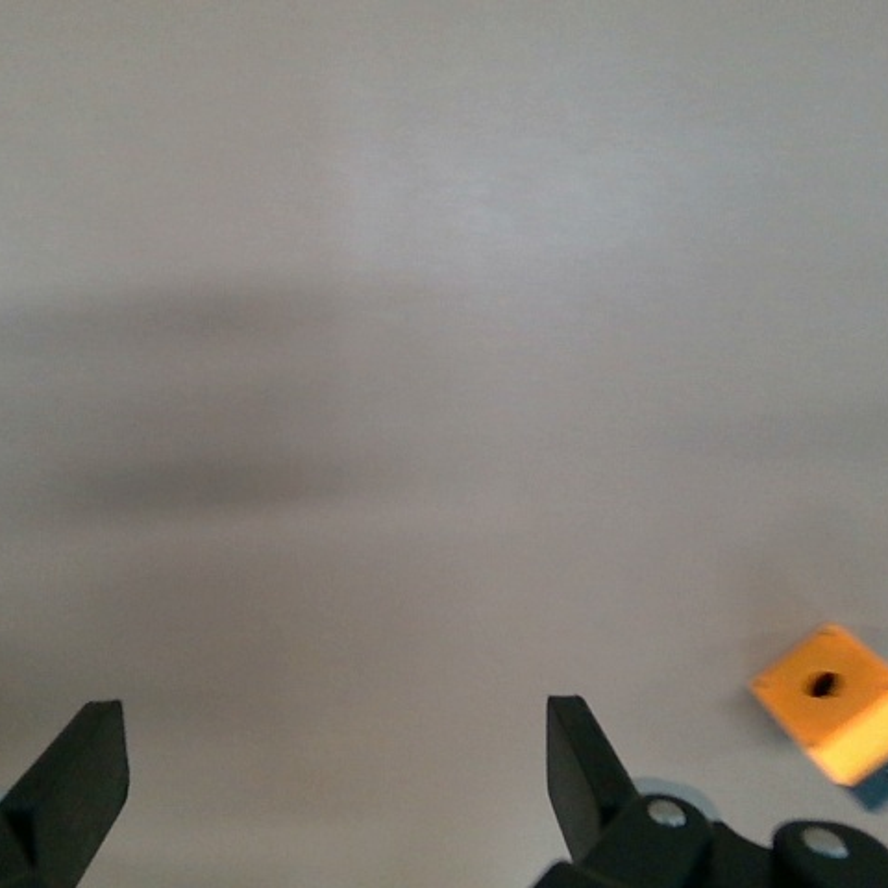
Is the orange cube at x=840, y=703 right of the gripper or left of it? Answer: Right.
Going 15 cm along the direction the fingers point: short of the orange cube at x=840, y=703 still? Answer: Yes.
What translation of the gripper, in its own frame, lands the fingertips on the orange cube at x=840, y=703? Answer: 30.0 cm to the right, 13.3 cm down, 26.5 cm forward.
